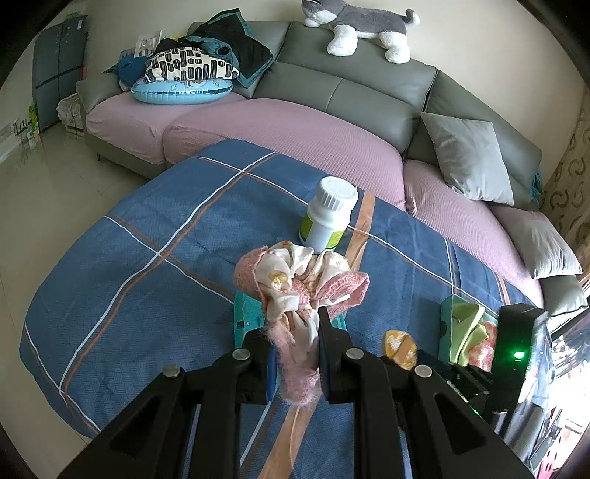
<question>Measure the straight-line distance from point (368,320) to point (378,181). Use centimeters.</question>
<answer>Roughly 40.2 centimeters.</answer>
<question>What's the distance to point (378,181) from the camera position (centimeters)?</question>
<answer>Close to 53.5 centimeters.</answer>
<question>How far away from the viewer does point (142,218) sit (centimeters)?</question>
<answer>Point (142,218) sits about 26.6 centimeters away.</answer>
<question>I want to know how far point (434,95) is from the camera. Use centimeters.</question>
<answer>I'd say 73.1 centimeters.</answer>
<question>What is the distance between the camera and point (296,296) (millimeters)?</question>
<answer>That's 94 millimeters.</answer>
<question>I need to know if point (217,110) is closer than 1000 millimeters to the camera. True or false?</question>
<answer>true</answer>
